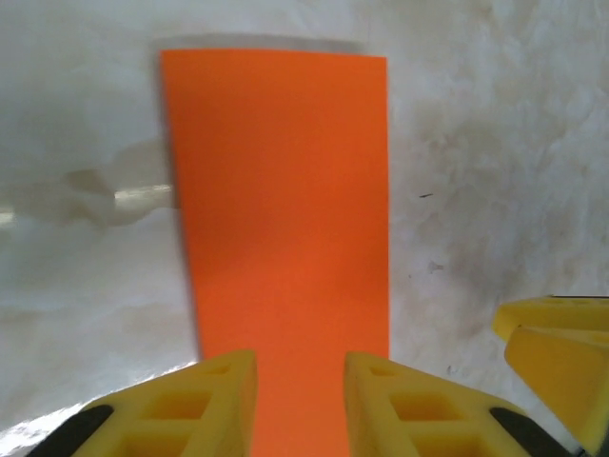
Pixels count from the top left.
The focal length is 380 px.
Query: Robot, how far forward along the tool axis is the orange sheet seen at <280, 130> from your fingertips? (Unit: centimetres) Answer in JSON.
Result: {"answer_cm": 7.8}
